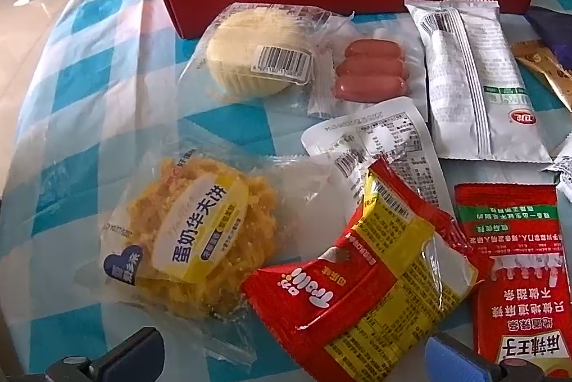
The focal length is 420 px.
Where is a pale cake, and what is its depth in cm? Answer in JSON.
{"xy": [254, 54], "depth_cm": 21.6}
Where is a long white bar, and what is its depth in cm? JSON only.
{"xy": [473, 80], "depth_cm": 22.0}
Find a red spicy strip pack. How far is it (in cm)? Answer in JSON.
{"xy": [523, 277], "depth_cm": 18.5}
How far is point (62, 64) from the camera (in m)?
0.304
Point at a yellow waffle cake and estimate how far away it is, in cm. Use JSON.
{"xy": [192, 232], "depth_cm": 18.4}
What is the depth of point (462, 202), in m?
0.207
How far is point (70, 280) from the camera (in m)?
0.216
